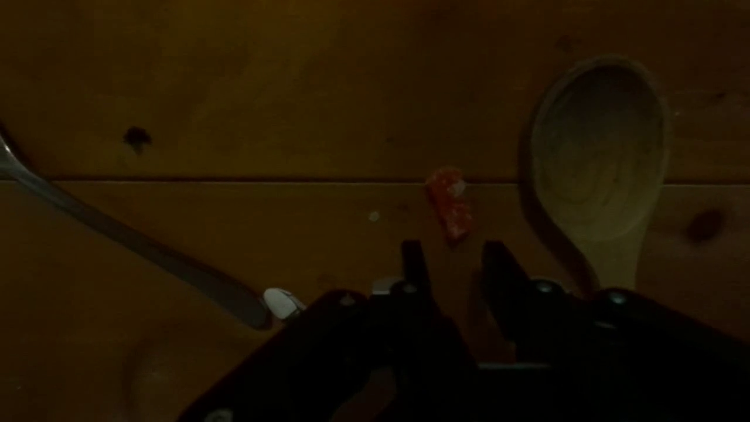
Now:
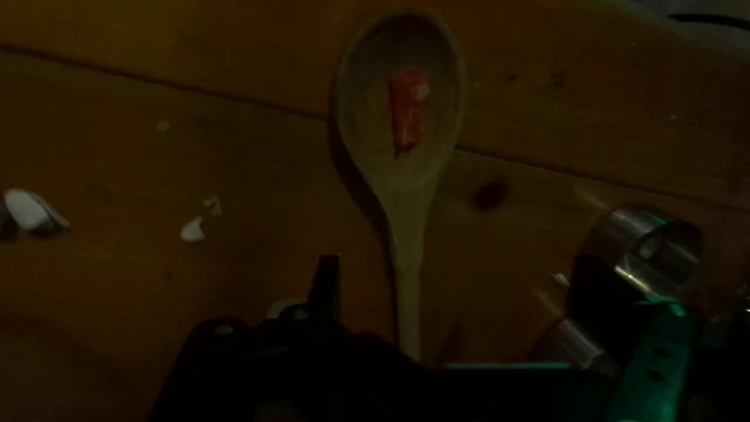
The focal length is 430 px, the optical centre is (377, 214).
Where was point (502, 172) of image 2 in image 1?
[719, 198]
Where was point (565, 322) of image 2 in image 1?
out of view
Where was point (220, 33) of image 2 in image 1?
[416, 129]
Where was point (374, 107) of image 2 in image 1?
[567, 163]
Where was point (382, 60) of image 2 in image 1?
[572, 117]
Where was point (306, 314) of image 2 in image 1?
on the gripper
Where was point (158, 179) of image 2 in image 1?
[373, 262]
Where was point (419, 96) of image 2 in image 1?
[615, 144]
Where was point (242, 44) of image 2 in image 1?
[435, 133]
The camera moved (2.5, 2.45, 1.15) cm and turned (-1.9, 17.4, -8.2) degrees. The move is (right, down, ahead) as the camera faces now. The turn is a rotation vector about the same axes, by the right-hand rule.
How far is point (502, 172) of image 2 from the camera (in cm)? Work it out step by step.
In image 1: (719, 198)
Lens distortion: small
With the camera's turn undone = (719, 198) rotated by (1.9, -17.4, 8.2) degrees = (543, 220)
Disparity in y = 220 - 172 = 48 px
Pixels from centre = 220 - 214 = 6 px
Depth = (focal length * move down - pixels from centre * move ahead) / disparity = (430 * 2.45 - 6 * 1.15) / 48 = (1053.5 - 6.9) / 48 = 1046.6 / 48 = 21.8 cm
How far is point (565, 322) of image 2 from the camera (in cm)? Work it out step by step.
In image 1: out of view, so can't triangulate
Depth by eye: about 28.4 cm
